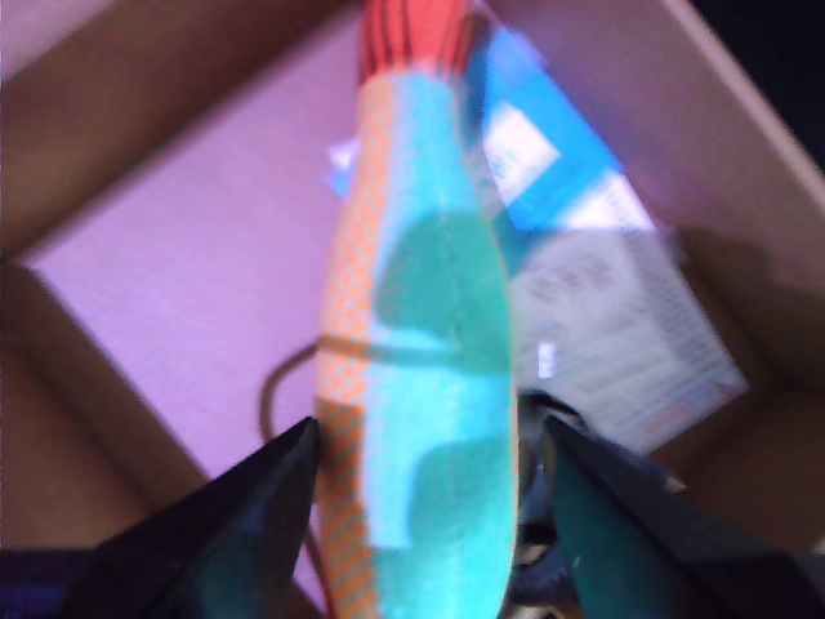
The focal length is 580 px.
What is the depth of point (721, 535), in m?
0.082
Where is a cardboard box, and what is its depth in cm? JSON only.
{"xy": [194, 258], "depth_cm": 19.3}
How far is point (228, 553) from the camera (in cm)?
8.5
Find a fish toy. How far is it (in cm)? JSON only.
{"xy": [420, 360], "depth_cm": 12.7}
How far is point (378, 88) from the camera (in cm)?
15.8
